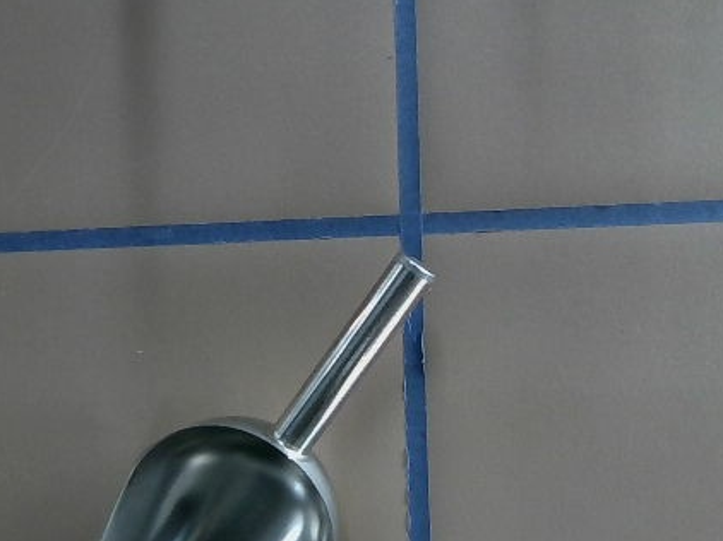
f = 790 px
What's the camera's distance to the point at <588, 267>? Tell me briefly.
Its depth is about 0.367 m.
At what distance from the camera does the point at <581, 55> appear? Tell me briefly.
It's 0.374 m away.
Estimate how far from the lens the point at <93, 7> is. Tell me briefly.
I'd estimate 0.402 m.
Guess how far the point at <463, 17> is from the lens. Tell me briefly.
Somewhere near 0.381 m.
